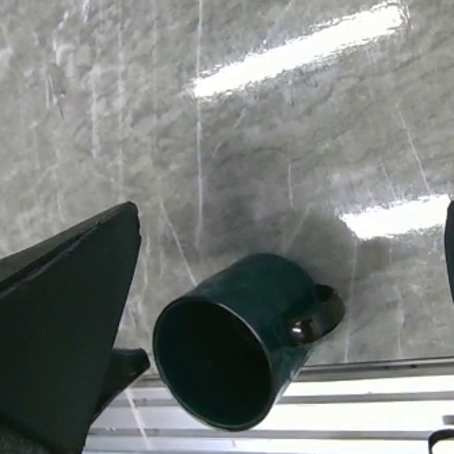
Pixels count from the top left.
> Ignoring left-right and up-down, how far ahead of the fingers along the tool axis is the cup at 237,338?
6.5 cm
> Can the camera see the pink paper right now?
no
